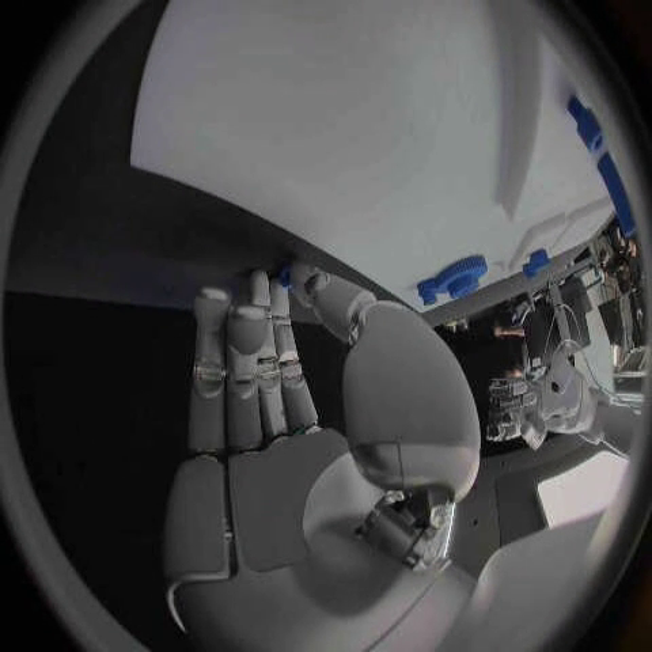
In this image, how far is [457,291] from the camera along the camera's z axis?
15.7 centimetres

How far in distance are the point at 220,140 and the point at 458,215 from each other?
12.9 cm

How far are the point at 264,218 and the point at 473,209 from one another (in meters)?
0.126

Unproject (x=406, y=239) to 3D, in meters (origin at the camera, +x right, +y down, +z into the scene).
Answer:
(0.059, -0.046, 0.113)

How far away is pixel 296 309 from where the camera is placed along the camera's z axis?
22.2cm

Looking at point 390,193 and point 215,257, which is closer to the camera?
point 390,193

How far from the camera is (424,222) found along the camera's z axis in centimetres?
9.6

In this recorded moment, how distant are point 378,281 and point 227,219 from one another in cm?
13.7

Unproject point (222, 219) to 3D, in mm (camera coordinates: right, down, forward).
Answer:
(-49, -42, 77)

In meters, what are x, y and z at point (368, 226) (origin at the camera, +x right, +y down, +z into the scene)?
(0.027, -0.045, 0.098)

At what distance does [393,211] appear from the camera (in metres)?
0.088

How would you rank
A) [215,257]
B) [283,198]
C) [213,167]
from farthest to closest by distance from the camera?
1. [215,257]
2. [283,198]
3. [213,167]

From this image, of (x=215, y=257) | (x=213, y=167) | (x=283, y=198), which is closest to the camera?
(x=213, y=167)

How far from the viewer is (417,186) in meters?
0.072

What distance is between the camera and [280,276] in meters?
0.136

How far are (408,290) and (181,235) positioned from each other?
21.8 cm

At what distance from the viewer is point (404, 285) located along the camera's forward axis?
18.7 centimetres

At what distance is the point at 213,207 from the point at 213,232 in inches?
0.66

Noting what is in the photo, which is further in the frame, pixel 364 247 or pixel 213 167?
pixel 364 247

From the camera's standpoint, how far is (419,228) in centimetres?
10.2

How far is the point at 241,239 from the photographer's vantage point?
0.094 m

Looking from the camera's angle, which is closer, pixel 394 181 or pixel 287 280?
pixel 394 181

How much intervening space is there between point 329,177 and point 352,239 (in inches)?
1.76
